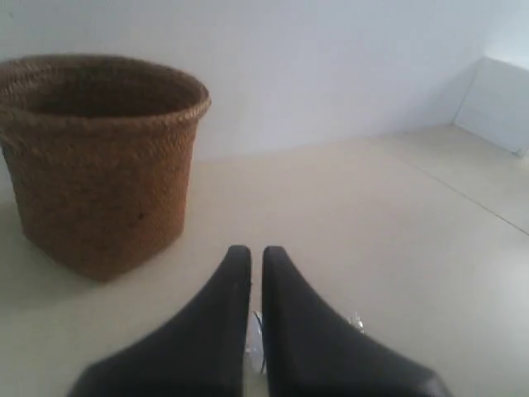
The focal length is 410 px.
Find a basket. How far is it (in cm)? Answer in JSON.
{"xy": [100, 165], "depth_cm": 43.1}
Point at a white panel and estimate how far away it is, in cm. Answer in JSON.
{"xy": [496, 98], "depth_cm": 109.0}
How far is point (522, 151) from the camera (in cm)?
105.7
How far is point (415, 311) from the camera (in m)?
0.555
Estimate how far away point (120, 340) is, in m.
0.456
